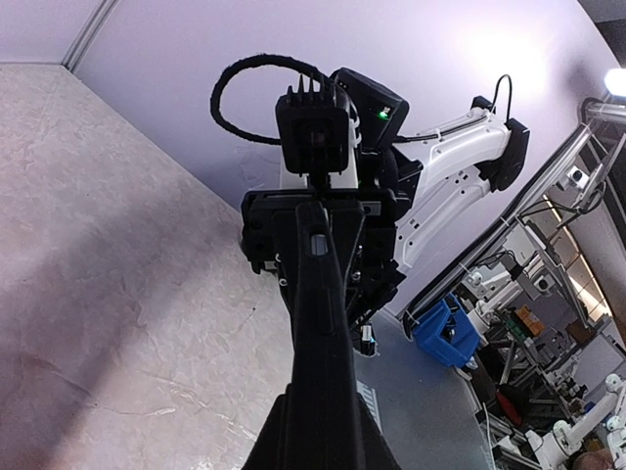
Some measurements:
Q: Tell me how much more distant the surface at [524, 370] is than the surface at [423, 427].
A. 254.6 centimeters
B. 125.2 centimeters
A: A.
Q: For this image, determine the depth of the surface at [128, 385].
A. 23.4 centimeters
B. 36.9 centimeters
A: A.
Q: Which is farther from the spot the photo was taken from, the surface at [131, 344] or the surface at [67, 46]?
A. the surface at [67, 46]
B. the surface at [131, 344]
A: A.
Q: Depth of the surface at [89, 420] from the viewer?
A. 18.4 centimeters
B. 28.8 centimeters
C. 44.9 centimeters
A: A.
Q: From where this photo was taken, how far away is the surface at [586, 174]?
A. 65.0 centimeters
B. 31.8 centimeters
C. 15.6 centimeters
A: A.
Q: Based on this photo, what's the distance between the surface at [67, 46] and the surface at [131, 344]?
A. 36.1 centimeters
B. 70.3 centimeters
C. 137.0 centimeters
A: B.
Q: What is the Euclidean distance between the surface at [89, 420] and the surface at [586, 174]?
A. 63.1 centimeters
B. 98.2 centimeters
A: B.
